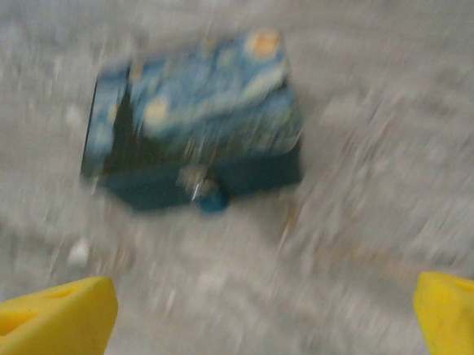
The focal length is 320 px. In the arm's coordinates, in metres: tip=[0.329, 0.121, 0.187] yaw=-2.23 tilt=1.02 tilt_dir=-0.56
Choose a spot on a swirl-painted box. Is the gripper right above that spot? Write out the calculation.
Swirl-painted box: pixel (203, 112)
Spot straight below the gripper: (302, 338)
Gap right in the picture ≈ -0.061 m
Gap up in the picture ≈ 0.155 m
Picture right, in the arm's axes = (cos(yaw), sin(yaw)) = (cos(-2.23), sin(-2.23)) = (-0.612, -0.790)
Picture up, in the arm's axes = (-sin(yaw), cos(yaw)) = (0.790, -0.612)
Move = gap right * picture right + gap up * picture up = -0.061 * (-0.612, -0.790) + 0.155 * (0.790, -0.612) = (0.160, -0.047) m
Target = tip + move = (0.329, 0.121) + (0.160, -0.047) = (0.489, 0.074) m
Length of the move = sqrt(0.160^2 + (-0.047)^2) = 0.167 m
Lined up (within 0.02 m)? 0.167 >= 0.02, so no
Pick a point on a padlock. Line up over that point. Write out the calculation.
Padlock: pixel (213, 198)
Spot straight below the gripper: (302, 338)
Gap right in the picture ≈ -0.064 m
Gap up in the picture ≈ 0.106 m
Picture right, in the arm's axes = (cos(yaw), sin(yaw)) = (cos(-2.23), sin(-2.23)) = (-0.612, -0.790)
Picture up, in the arm's axes = (-sin(yaw), cos(yaw)) = (0.790, -0.612)
Move = gap right * picture right + gap up * picture up = -0.064 * (-0.612, -0.790) + 0.106 * (0.790, -0.612) = (0.123, -0.014) m
Target = tip + move = (0.329, 0.121) + (0.123, -0.014) = (0.452, 0.107) m
Length of the move = sqrt(0.123^2 + (-0.014)^2) = 0.124 m
Lined up before the move (within 0.02 m)? 0.124 >= 0.02, so no
